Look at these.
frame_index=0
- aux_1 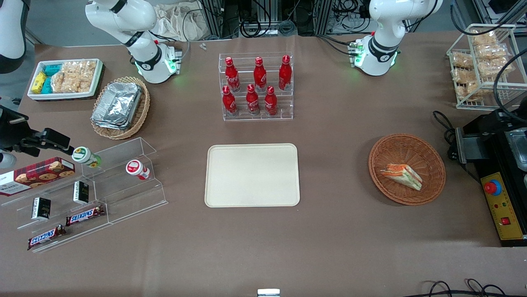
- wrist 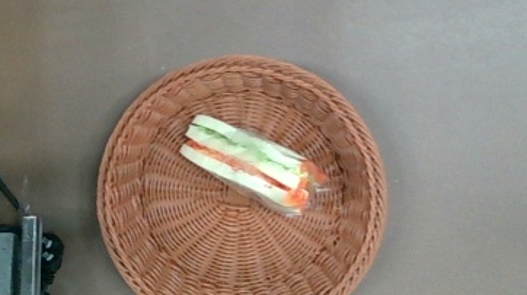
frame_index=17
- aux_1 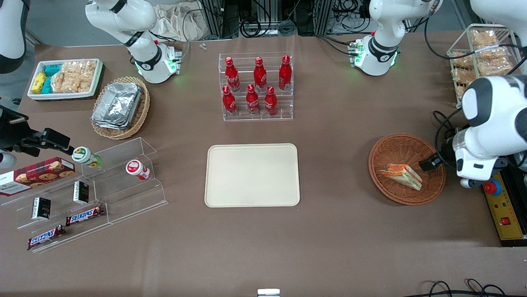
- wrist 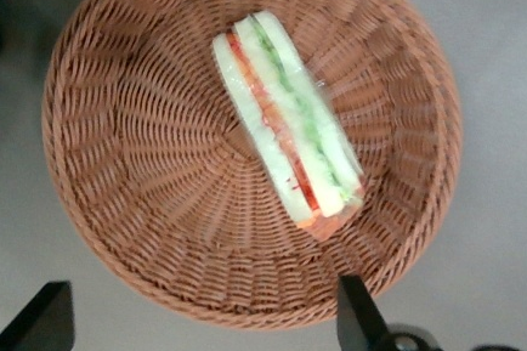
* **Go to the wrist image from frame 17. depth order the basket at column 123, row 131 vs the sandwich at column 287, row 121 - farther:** basket
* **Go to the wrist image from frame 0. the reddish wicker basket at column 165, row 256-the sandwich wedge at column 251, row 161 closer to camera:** sandwich wedge
